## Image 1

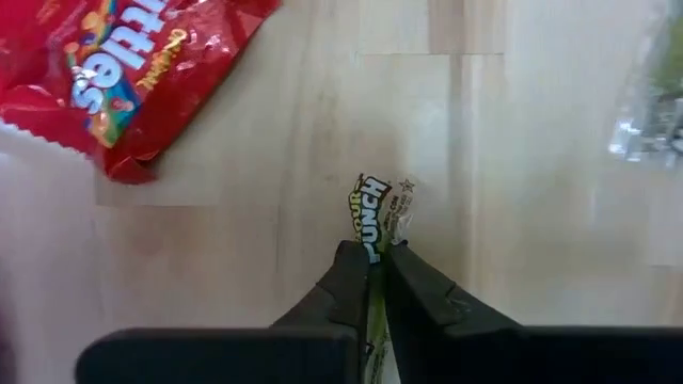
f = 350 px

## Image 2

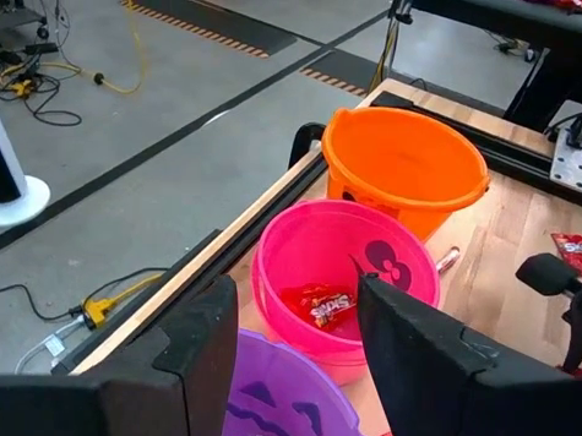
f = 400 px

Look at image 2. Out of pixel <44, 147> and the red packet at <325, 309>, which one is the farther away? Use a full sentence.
Checking pixel <44, 147> against the red packet at <325, 309>, the farther from the camera turns out to be pixel <44, 147>.
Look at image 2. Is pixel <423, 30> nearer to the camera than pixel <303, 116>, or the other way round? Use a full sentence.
From the camera's viewpoint, the closer of pixel <303, 116> and pixel <423, 30> is pixel <303, 116>.
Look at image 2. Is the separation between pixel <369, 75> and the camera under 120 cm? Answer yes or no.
no
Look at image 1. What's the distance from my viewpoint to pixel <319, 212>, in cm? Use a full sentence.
The distance between the lens and pixel <319, 212> is 10.7 cm.
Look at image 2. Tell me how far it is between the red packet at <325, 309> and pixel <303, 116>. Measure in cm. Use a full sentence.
Going straight from the red packet at <325, 309> to pixel <303, 116> covers 198.8 cm.
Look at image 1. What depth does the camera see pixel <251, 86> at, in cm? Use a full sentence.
The range from the camera to pixel <251, 86> is 10.5 cm.
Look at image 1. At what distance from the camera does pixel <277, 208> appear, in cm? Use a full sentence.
The picture puts pixel <277, 208> at a depth of 10.8 cm.
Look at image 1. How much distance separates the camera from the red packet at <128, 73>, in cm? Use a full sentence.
The distance from the camera to the red packet at <128, 73> is 9.5 cm.
